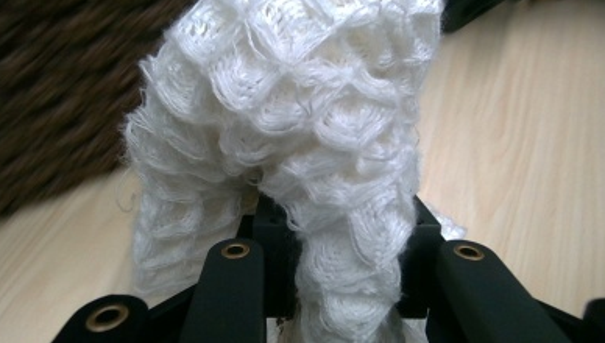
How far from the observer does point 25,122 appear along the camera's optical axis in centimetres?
12.0

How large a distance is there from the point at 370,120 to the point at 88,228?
0.506ft

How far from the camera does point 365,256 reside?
7.0cm

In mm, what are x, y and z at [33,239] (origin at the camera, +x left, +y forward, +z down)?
(128, 158, 32)

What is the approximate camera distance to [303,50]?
6.5 cm

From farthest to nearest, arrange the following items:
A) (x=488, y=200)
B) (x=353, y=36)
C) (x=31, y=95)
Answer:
(x=488, y=200)
(x=31, y=95)
(x=353, y=36)

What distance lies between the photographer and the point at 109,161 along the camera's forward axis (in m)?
0.16

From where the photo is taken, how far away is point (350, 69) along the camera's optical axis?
0.07m

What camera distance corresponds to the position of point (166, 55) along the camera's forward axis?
73 millimetres

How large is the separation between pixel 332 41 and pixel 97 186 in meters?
0.15

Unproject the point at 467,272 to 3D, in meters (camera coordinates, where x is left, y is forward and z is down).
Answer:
(-0.031, 0.064, 0.019)

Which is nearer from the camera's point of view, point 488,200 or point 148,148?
point 148,148

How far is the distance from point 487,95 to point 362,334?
0.19 metres

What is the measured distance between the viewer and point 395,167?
0.240ft

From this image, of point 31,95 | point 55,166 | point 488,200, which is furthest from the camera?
point 488,200

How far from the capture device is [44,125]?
0.410ft

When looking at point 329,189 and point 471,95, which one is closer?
point 329,189

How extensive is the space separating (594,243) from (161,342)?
8.27 inches

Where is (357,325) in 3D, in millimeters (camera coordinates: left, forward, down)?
(-12, 70, 32)

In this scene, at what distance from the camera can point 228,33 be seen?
0.222 ft

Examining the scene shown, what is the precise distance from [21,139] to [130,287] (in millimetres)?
75

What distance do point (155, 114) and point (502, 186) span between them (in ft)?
0.59

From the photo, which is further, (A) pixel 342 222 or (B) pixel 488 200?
(B) pixel 488 200
